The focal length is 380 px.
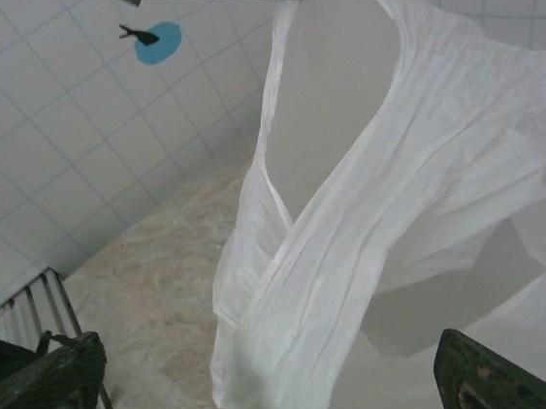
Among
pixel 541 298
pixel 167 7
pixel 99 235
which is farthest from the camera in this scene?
pixel 99 235

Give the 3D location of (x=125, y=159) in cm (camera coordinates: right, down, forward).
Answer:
(-24.5, -7.5, 62.4)

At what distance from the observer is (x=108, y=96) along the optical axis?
0.57m

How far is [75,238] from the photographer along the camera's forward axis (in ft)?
2.03

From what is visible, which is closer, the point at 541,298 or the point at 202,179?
the point at 541,298

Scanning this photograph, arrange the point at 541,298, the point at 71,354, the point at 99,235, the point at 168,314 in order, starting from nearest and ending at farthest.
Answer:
1. the point at 71,354
2. the point at 541,298
3. the point at 168,314
4. the point at 99,235

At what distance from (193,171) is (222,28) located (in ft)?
0.83

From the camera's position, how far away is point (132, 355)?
0.43m

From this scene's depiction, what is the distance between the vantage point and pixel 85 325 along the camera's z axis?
491mm

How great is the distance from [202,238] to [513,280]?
366 millimetres

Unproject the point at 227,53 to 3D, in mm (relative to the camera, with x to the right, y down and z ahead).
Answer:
(-80, -265, 670)

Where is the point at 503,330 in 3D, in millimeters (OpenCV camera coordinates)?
(190, 103, 312)

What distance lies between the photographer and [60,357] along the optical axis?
0.08 metres

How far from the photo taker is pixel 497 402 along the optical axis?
7.0 centimetres

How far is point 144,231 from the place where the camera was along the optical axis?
23.19 inches

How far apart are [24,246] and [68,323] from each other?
0.522ft

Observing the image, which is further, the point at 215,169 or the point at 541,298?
the point at 215,169

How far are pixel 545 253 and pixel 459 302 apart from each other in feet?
0.30

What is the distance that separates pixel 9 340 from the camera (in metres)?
0.52

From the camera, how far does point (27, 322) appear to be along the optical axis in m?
0.54

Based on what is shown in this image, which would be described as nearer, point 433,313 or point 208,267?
point 433,313

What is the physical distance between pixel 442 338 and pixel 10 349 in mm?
359

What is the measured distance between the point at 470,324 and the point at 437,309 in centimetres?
2.8
